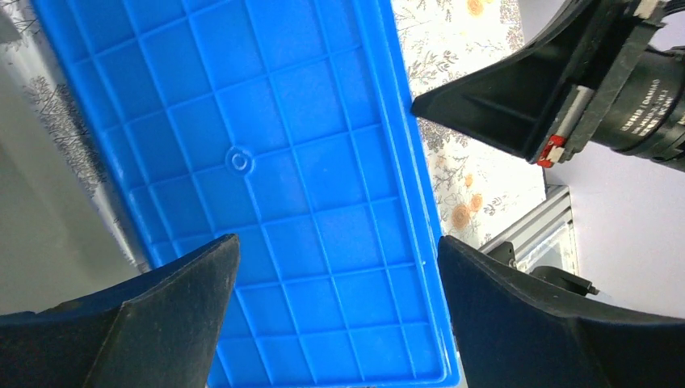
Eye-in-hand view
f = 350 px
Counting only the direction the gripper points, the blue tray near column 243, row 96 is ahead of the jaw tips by 81 mm.
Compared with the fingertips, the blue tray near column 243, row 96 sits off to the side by 53 mm left.
